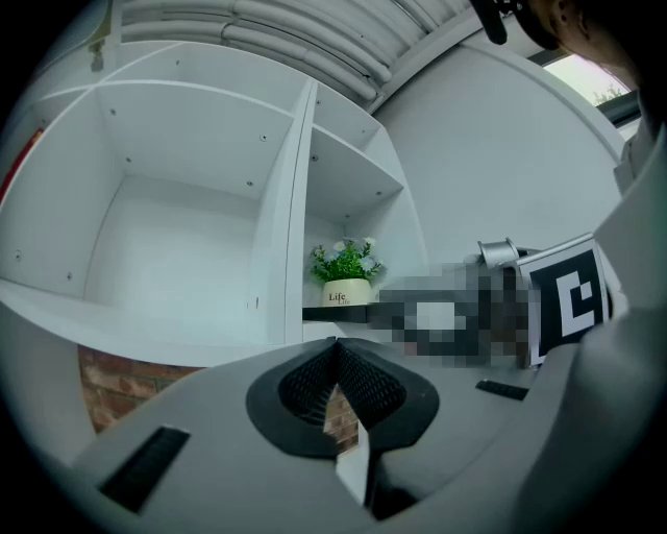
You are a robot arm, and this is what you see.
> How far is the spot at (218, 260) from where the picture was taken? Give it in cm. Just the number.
30.6
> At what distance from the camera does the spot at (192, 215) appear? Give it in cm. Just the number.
28.7
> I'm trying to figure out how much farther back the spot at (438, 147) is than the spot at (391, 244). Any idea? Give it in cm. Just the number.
22.9
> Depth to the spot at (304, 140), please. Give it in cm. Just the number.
19.4
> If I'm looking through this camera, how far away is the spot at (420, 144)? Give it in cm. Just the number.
69.6
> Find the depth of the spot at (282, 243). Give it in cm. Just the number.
13.9
